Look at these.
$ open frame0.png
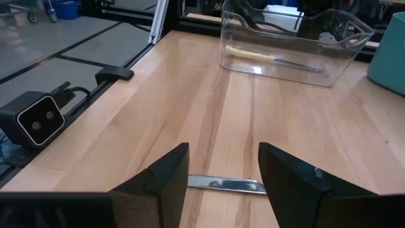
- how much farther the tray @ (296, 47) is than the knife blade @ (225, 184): 137 millimeters
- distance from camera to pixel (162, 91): 326 millimeters
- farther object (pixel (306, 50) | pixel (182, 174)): pixel (306, 50)
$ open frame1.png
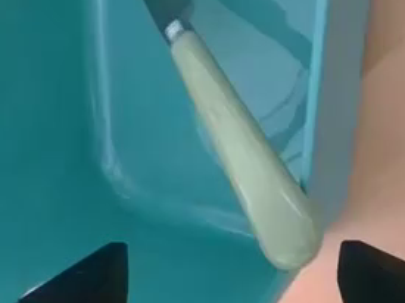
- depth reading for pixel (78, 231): 244 millimeters
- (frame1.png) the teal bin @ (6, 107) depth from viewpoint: 240 millimeters
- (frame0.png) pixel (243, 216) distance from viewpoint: 186 millimeters
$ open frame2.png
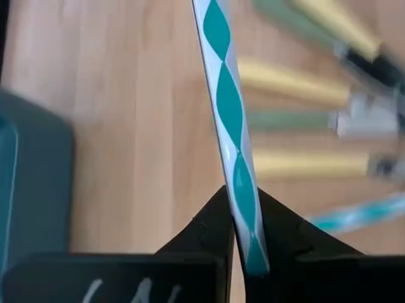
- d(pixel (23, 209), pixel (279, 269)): 262 millimeters
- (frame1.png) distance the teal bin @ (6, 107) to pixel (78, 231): 73 millimeters
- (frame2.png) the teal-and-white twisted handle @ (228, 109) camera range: 71 millimeters
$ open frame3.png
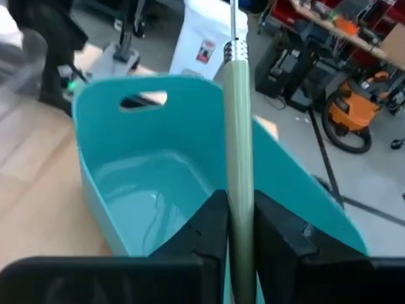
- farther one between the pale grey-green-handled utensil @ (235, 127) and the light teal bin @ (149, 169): the light teal bin
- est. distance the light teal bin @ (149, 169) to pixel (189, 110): 90 millimeters
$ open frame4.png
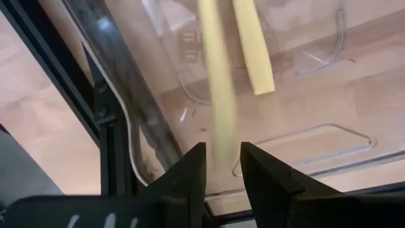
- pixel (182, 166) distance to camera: 73 millimeters
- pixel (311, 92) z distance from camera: 196 millimeters
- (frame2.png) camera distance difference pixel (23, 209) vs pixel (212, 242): 191 millimeters
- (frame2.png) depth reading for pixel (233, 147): 71 millimeters
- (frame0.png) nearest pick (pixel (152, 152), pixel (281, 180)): pixel (281, 180)
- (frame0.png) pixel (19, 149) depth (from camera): 216 millimeters
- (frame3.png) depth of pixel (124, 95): 267 millimeters
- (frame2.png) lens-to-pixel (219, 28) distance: 72 millimeters
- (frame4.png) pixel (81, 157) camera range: 279 millimeters
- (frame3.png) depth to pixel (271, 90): 2537 millimeters
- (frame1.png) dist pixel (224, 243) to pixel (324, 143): 102 millimeters
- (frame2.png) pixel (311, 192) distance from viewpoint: 208 millimeters
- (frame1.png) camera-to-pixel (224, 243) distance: 232 millimeters
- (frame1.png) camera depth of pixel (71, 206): 255 millimeters
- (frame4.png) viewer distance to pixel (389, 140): 211 millimeters
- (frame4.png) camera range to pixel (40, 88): 227 millimeters
